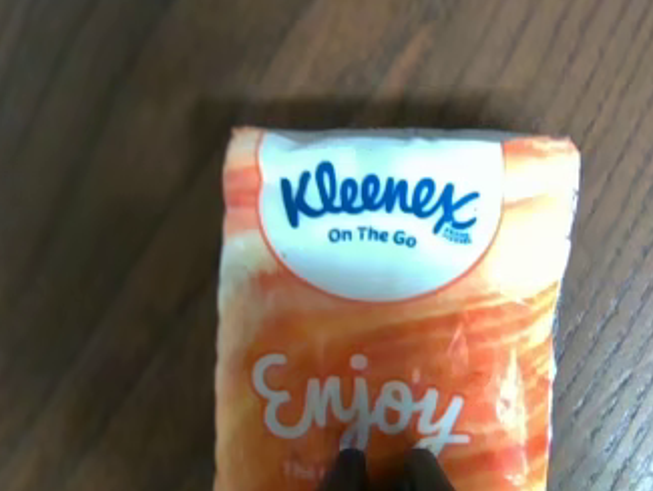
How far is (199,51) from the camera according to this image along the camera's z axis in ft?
0.432

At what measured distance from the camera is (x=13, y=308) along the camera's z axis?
0.470 feet

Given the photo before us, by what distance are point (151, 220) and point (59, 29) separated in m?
0.045

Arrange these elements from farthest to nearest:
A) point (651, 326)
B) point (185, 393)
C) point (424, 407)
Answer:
point (185, 393), point (651, 326), point (424, 407)

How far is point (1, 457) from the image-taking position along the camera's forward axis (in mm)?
145

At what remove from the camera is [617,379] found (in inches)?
4.43

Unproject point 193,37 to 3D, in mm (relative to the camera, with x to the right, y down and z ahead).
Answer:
(-26, -41, 132)

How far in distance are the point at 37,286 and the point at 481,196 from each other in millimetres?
99

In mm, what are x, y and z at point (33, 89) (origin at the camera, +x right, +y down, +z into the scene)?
(-61, -32, 141)

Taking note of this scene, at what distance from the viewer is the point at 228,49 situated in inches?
5.13

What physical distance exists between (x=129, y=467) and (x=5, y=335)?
39mm

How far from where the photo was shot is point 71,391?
5.51 inches

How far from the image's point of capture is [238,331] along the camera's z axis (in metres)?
0.097

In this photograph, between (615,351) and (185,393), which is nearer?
(615,351)

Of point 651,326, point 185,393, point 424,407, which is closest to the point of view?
point 424,407

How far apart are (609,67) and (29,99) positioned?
0.116m

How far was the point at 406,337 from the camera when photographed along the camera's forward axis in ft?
0.295

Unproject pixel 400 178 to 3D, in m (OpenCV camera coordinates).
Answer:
(0.010, -0.009, 0.090)

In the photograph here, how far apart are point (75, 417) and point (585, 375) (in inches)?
4.06

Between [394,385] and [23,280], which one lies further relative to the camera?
[23,280]

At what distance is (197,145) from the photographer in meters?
0.132

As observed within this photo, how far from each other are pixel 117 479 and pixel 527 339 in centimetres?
9.3

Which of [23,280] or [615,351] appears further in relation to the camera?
[23,280]
